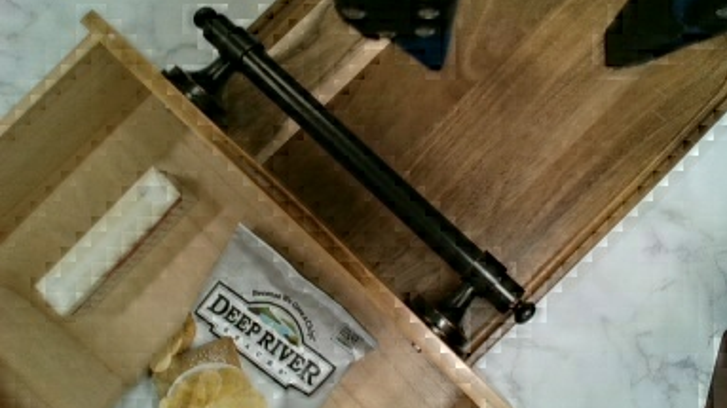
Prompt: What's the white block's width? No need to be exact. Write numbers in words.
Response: one inch

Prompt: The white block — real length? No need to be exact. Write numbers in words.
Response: four inches

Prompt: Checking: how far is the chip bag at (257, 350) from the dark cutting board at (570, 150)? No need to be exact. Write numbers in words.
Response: eleven inches

